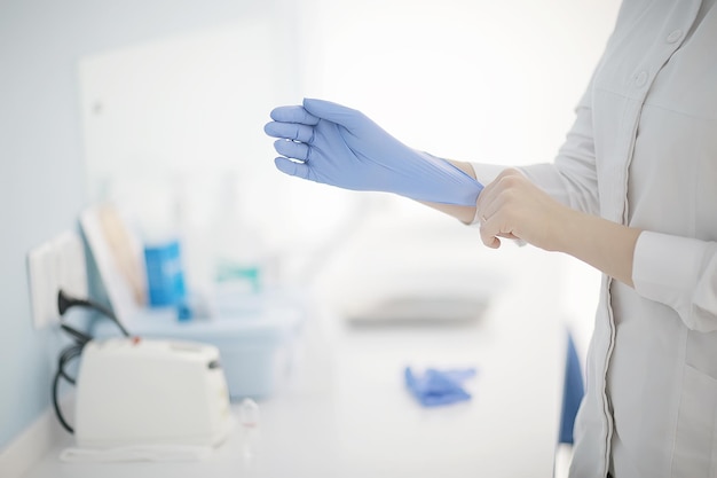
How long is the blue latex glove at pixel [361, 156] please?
0.25 m.

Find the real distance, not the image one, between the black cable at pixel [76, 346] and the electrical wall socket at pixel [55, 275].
0.10 m.

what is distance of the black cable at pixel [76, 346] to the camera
1.49 m.

